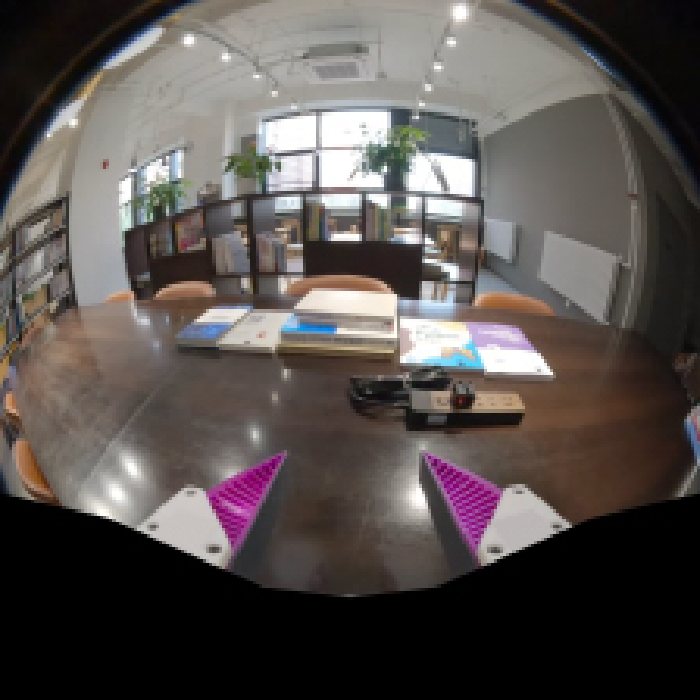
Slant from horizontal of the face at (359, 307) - 3°
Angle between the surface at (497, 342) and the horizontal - 1°
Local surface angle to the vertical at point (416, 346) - 89°
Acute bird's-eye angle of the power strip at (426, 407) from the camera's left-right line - 5°
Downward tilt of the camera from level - 30°
